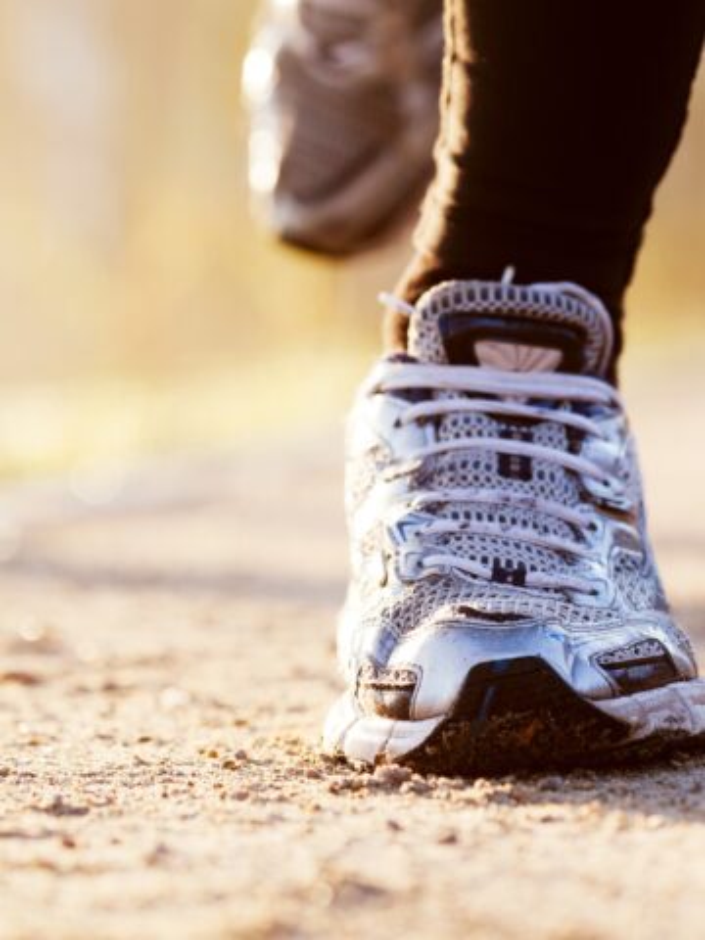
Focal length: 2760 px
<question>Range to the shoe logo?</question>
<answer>about 933 millimeters</answer>
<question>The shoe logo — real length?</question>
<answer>about 29 millimeters</answer>
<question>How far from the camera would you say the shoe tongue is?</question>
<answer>about 930 millimeters</answer>
